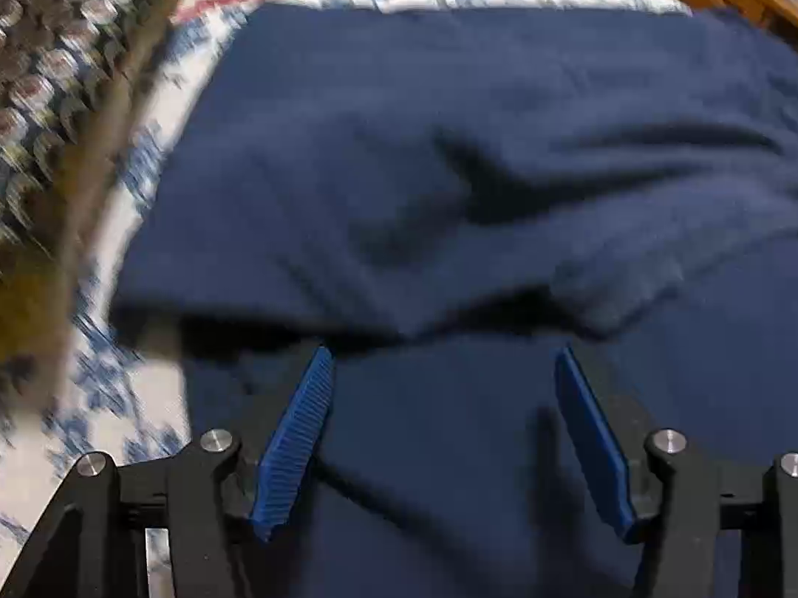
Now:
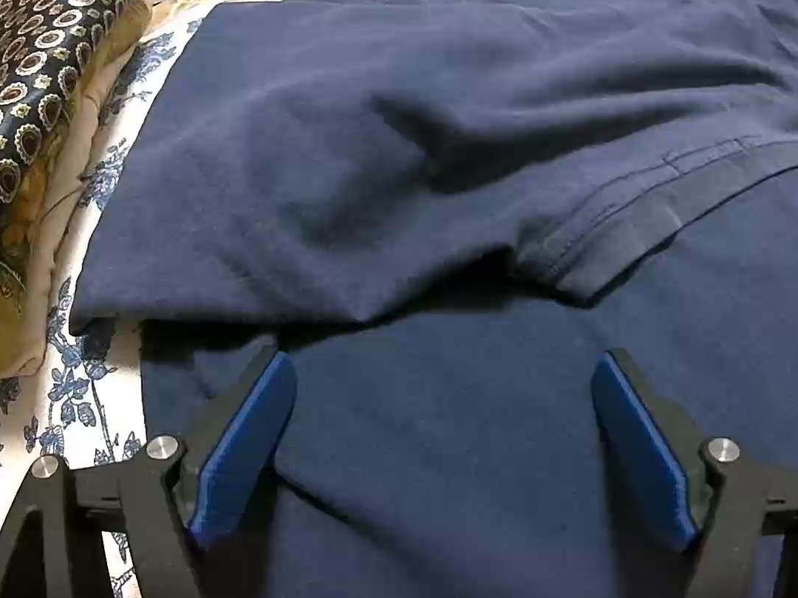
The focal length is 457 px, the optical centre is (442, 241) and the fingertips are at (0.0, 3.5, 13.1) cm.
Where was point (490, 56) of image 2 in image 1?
[529, 99]
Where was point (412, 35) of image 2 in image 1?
[456, 67]
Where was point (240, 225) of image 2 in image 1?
[296, 233]
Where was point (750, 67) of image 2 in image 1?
[754, 134]
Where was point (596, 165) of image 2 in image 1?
[617, 214]
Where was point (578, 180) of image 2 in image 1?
[601, 227]
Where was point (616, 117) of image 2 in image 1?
[636, 171]
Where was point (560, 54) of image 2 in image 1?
[589, 104]
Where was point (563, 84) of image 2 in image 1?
[592, 134]
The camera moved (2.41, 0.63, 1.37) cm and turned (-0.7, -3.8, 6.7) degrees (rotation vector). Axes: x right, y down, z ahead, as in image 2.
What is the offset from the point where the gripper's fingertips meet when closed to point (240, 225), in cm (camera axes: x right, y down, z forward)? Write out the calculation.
Same point in image 1: (296, 233)
Lens distortion: too large to triangulate
Depth ≈ 11.9 cm
Right of the camera ≈ -5.7 cm
Down from the camera ≈ -0.4 cm
Offset = (right, down, depth) - fingertips = (-5.7, -0.4, 11.9) - (0.0, 3.5, 13.1) = (-5.7, -3.9, -1.2) cm
Between the fingers? no
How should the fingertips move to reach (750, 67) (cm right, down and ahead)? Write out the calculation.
Same point in image 1: (754, 134)
Lens distortion: too large to triangulate
Depth ≈ 20.0 cm
Right of the camera ≈ 17.3 cm
Down from the camera ≈ -9.8 cm
Offset = (right, down, depth) - fingertips = (17.3, -9.8, 20.0) - (0.0, 3.5, 13.1) = (17.3, -13.3, 6.9) cm
Between the fingers? no
